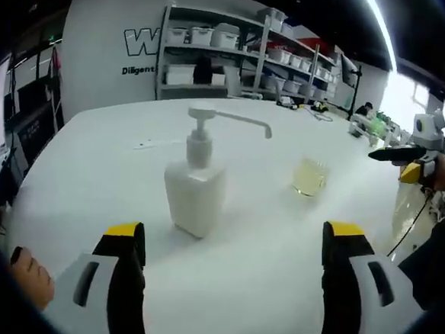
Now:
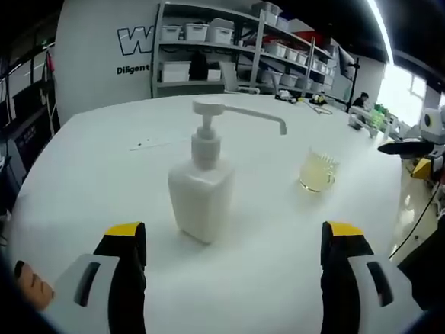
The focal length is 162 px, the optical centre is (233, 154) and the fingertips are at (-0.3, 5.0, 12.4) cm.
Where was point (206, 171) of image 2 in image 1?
[199, 169]
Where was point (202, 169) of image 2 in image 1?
[195, 168]
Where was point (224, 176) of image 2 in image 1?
[216, 174]
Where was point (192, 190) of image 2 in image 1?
[185, 186]
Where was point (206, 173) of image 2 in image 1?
[198, 171]
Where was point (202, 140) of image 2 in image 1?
[195, 141]
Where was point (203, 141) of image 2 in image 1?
[196, 142]
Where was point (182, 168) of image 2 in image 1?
[177, 166]
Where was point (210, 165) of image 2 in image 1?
[203, 164]
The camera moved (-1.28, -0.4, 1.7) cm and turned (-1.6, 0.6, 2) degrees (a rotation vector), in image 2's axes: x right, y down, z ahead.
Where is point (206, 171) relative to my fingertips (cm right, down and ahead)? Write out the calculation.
In image 1: (199, 169)
Lens distortion: small
Corrected for the turn = (199, 169) rotated by (1.6, -0.6, -2) degrees = (198, 166)
Shift in x = 198 - 206 = -8 px, too small to triangulate
Depth ~ 16.6 cm
Right of the camera = (x - centre x) * depth / focal length = (206 - 233) * 16.6 / 162 = -2.8 cm
Down from the camera = (y - centre y) * depth / focal length = (171 - 154) * 16.6 / 162 = 1.7 cm
From the fingertips = (right, down, depth) - fingertips = (-2.8, 1.7, 16.6) - (-0.3, 5.0, 12.4) = (-2.5, -3.3, 4.2) cm
Would the fingertips close on that exact spot? no
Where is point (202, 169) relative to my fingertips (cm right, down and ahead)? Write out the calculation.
In image 1: (195, 168)
Lens distortion: small
Corrected for the turn = (195, 168) rotated by (1.6, -0.6, -2) degrees = (194, 165)
Shift in x = 194 - 202 = -8 px, too small to triangulate
Depth ~ 16.6 cm
Right of the camera = (x - centre x) * depth / focal length = (202 - 233) * 16.6 / 162 = -3.2 cm
Down from the camera = (y - centre y) * depth / focal length = (169 - 154) * 16.6 / 162 = 1.5 cm
From the fingertips = (right, down, depth) - fingertips = (-3.2, 1.5, 16.6) - (-0.3, 5.0, 12.4) = (-2.9, -3.5, 4.2) cm
Would the fingertips close on that exact spot? no
